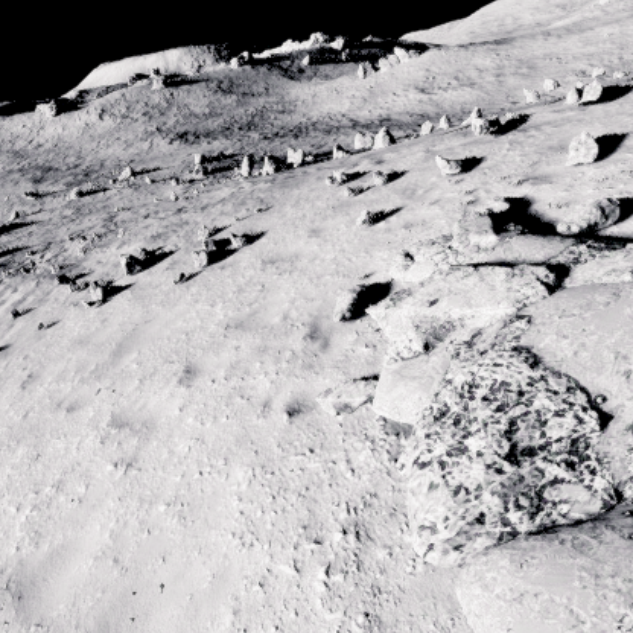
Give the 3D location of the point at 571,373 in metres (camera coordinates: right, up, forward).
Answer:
(1.92, -0.43, 3.53)

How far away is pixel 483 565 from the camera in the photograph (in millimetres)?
2877

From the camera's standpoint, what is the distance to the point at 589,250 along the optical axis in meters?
4.73

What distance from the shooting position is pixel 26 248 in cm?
2495

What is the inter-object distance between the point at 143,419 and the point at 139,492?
132 centimetres

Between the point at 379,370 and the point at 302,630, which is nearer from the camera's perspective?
the point at 302,630

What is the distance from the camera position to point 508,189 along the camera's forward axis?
299 inches

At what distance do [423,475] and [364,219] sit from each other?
5.89m

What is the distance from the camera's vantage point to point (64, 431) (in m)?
7.08

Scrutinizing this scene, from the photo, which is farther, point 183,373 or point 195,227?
point 195,227

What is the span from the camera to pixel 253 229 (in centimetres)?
1197

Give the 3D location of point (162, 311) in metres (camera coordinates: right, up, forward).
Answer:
(-2.95, 0.08, 9.63)

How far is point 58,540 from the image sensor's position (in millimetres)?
5230

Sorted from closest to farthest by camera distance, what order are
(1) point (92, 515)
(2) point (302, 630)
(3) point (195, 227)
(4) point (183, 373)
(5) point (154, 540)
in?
1. (2) point (302, 630)
2. (5) point (154, 540)
3. (1) point (92, 515)
4. (4) point (183, 373)
5. (3) point (195, 227)

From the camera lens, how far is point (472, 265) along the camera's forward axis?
16.5ft

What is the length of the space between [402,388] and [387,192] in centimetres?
652

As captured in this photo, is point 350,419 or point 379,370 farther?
point 379,370

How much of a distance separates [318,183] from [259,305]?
22.8 ft

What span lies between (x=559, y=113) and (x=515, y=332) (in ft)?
26.8

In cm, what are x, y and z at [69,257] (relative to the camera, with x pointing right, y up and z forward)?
(-897, 208, 1858)

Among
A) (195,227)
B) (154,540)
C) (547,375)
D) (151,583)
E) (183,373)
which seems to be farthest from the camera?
(195,227)

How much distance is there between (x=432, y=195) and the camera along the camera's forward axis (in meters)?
8.76

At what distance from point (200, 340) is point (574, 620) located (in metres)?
6.40
